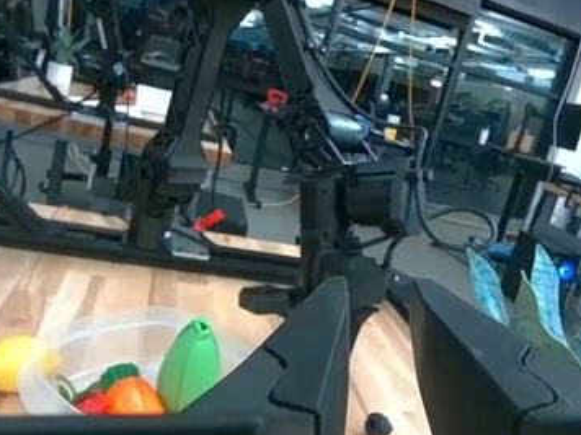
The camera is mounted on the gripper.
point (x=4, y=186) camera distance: 0.685 metres
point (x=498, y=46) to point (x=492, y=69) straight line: 0.208 metres
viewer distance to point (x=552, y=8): 4.572 metres
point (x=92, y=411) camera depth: 0.384 metres
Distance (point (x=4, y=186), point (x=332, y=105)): 0.426 metres
